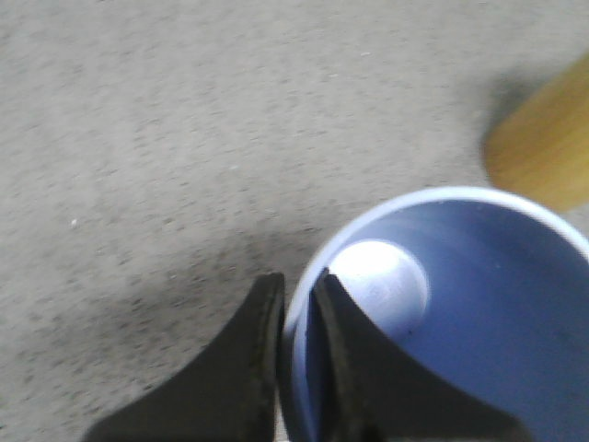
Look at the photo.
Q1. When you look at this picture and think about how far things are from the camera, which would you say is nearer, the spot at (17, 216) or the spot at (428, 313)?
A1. The spot at (428, 313).

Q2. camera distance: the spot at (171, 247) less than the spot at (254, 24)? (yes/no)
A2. Yes.

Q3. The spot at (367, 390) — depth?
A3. 6.7 cm.

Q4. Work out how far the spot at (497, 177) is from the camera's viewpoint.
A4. 31.3 cm.

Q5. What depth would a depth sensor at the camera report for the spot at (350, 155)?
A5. 30.9 cm.

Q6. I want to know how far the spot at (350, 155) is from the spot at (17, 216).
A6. 20.1 cm.

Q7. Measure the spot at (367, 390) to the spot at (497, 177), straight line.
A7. 28.1 cm.

